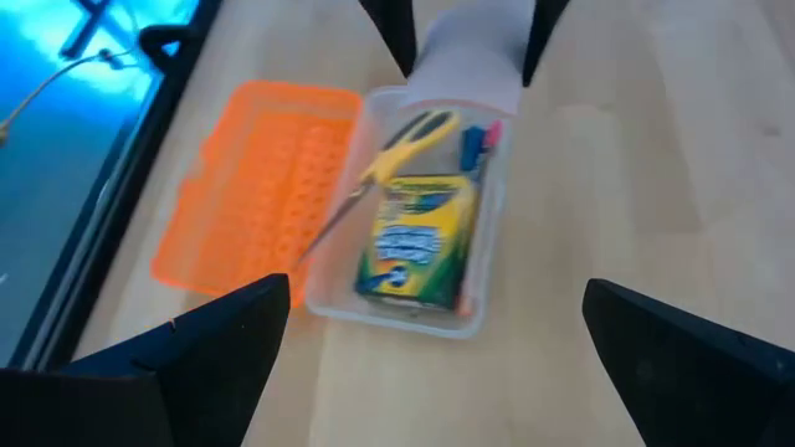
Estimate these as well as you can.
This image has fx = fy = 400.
### does the gripper's pointing line pass within 30 mm of the crayon box located at (x=416, y=237)
(Y/N)
N

### Compared with the jaws, is the case located at (x=475, y=324) on the left or the right?
right

### gripper pushed 400 mm where it points... still short of the orange lid located at (x=262, y=186)? (Y/N)
N

### What lateral correction lines the TCP up with the orange lid located at (x=262, y=186), in millimeters?
145 left

